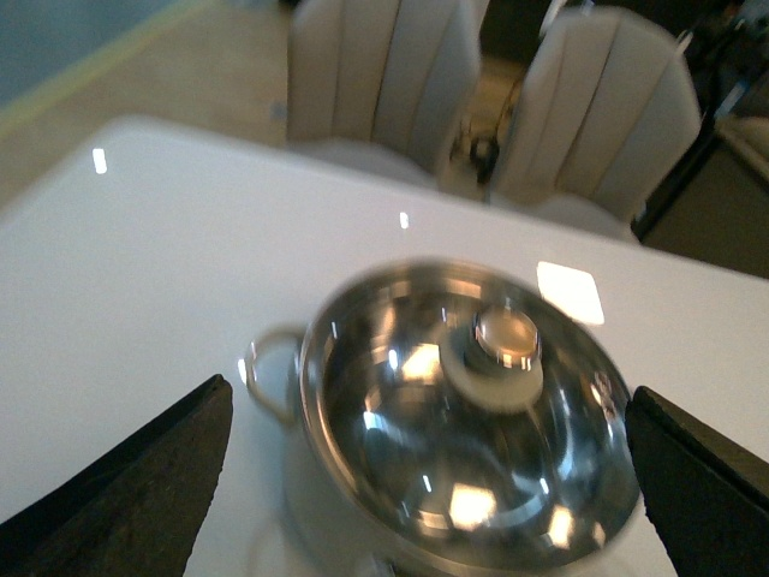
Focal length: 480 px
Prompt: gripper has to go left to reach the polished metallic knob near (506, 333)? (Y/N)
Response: N

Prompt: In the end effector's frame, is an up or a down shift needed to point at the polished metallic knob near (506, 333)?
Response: Move down.

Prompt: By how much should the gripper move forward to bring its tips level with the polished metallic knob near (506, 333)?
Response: Still 163mm.

